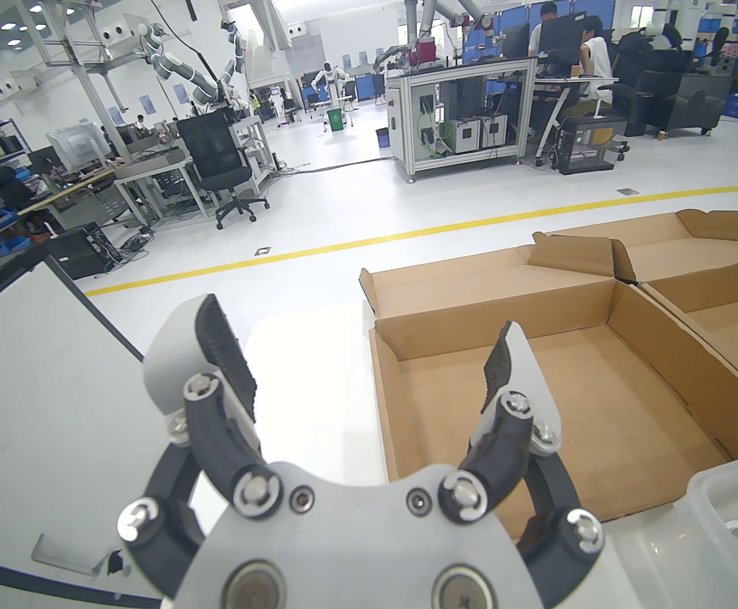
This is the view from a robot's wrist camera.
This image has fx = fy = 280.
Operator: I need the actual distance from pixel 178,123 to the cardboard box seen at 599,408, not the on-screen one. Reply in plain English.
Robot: From pixel 178,123 to the cardboard box seen at 599,408 it is 357.2cm.
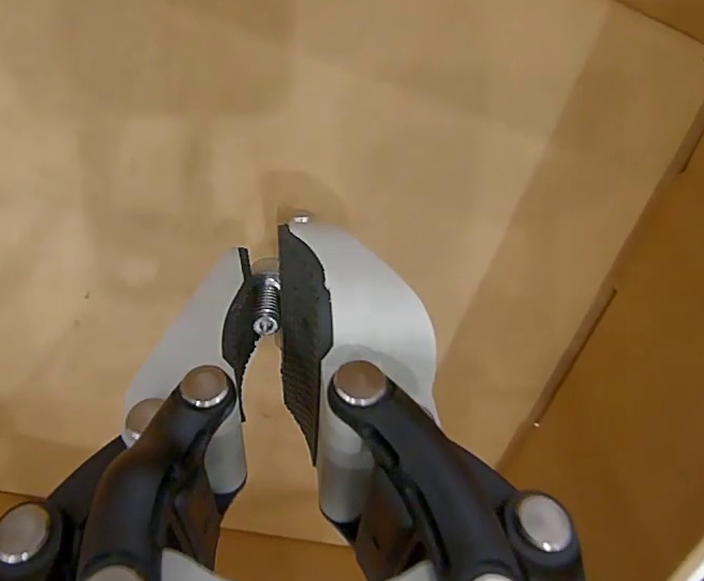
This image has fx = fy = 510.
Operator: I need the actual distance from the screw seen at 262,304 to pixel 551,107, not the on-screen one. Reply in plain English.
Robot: From the screw seen at 262,304 to pixel 551,107 it is 9.5cm.
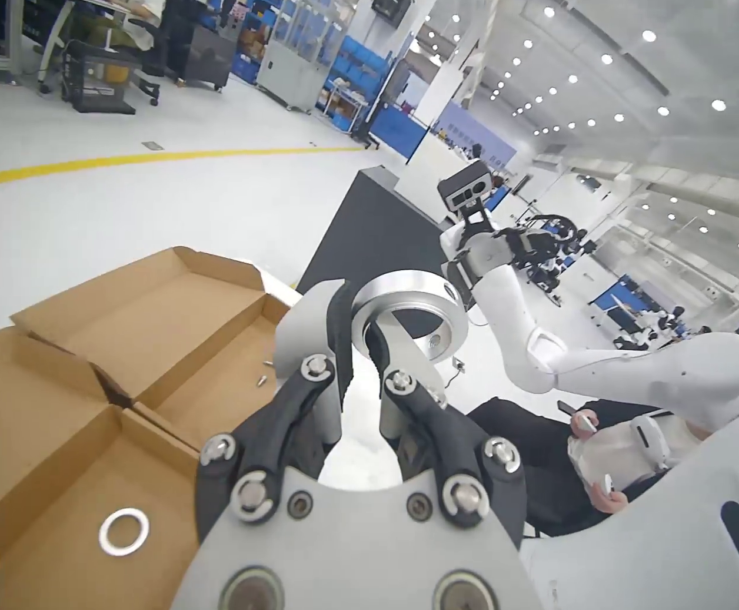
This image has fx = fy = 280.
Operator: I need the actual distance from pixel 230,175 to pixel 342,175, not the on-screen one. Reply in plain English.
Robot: From pixel 230,175 to pixel 342,175 it is 217.9cm.
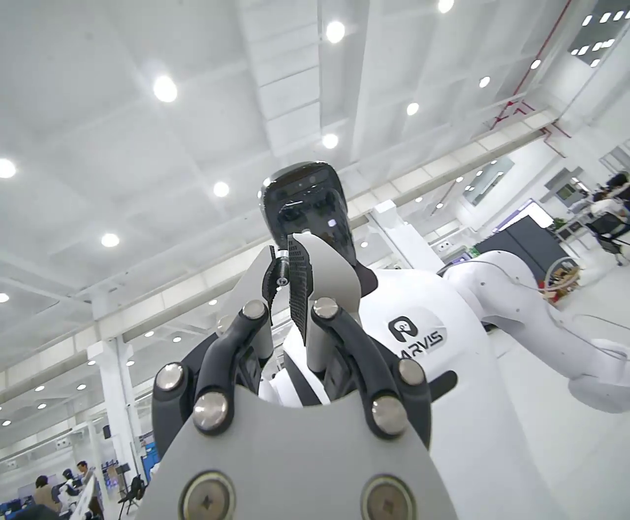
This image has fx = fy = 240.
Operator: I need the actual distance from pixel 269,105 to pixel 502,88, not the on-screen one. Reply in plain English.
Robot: From pixel 269,105 to pixel 502,88 it is 487.6cm.
